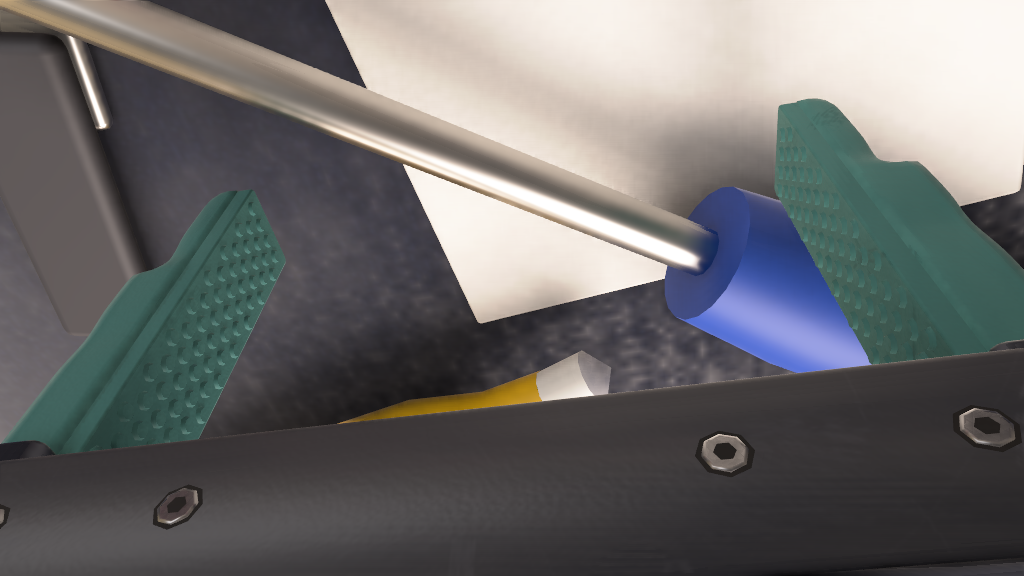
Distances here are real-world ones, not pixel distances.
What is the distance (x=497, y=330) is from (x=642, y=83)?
8.8 cm

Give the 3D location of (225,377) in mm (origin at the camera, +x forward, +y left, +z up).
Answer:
(132, 54, -17)

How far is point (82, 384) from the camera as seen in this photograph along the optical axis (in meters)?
0.104

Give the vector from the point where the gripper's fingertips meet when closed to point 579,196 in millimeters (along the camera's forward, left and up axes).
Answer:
(2, -15, -1)

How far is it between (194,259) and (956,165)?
0.179m

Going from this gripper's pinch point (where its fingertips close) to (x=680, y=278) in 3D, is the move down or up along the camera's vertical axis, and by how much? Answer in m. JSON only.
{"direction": "down", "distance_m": 0.019}

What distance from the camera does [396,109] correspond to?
14.3 cm

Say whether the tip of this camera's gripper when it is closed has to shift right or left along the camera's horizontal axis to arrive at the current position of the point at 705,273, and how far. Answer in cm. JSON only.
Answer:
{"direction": "right", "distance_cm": 4.6}

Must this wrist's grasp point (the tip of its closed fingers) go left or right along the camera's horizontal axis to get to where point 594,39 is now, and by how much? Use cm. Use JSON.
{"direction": "right", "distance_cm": 1.9}

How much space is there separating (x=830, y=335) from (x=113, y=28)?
0.527ft

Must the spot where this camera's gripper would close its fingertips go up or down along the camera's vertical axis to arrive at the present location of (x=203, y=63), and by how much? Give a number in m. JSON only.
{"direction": "up", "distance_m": 0.021}

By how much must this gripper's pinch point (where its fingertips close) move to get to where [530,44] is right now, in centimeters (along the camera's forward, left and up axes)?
(0.8, -0.4, 3.4)

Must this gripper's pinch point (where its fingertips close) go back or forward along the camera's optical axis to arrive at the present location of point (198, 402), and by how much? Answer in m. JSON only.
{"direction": "back", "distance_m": 0.029}

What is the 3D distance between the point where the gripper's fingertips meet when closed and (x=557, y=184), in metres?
0.010

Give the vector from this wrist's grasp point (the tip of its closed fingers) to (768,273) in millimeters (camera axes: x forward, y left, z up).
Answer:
(2, -57, -18)

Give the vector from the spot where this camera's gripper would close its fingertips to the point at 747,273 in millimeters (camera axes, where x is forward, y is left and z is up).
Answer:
(1, -52, -18)

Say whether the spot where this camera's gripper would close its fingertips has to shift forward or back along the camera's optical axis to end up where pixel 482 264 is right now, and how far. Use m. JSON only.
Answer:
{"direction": "forward", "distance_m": 0.046}

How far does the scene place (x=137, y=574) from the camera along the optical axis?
60 mm

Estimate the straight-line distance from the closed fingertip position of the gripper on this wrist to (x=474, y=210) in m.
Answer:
0.036

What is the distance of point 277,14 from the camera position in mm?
159
